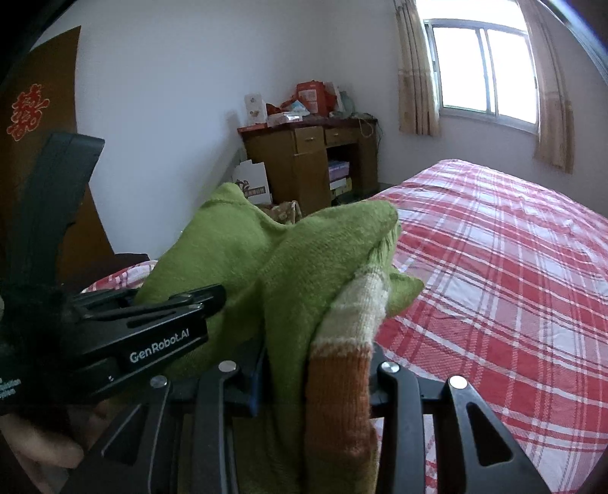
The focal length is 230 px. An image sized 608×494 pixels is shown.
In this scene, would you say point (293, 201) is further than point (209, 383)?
Yes

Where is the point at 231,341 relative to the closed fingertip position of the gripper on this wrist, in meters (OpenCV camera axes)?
(-0.046, 0.012, 0.001)

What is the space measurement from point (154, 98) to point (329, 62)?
1.814 metres

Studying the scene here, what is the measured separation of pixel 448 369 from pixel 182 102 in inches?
72.92

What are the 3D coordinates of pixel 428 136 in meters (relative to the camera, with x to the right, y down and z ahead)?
(1.090, -1.119, 1.665)

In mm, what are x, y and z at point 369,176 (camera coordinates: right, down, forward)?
(606, -820, 2091)

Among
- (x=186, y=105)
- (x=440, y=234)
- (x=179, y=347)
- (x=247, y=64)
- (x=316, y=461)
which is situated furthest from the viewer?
(x=247, y=64)

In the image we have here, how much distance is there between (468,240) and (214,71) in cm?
190.2

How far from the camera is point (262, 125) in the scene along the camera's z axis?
1396 millimetres

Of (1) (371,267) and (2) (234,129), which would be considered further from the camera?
(2) (234,129)

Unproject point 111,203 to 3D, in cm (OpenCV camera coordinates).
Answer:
(-127.2, -37.9, 108.7)

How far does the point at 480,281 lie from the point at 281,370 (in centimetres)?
27.9

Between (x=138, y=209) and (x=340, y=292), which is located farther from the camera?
(x=138, y=209)

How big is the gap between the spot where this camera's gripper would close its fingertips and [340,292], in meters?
0.043

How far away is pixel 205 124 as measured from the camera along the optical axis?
4.484ft

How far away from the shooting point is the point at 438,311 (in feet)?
0.692

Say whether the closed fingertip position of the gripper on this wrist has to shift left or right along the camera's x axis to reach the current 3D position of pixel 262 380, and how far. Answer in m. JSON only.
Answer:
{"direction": "left", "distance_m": 0.018}

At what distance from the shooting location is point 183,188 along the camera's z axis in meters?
1.440

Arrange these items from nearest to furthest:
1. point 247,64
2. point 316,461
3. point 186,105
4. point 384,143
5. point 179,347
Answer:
point 316,461, point 179,347, point 186,105, point 247,64, point 384,143

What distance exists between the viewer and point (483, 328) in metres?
0.183

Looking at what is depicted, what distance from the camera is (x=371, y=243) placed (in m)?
0.111

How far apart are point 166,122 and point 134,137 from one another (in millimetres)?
242

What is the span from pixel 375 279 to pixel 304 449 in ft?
0.254

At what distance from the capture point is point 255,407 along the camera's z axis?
66 millimetres

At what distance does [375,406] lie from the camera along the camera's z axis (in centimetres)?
6.4

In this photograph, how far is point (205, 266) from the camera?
166 mm

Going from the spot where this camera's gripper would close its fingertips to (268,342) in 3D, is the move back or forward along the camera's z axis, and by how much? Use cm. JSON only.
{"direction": "back", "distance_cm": 3.7}
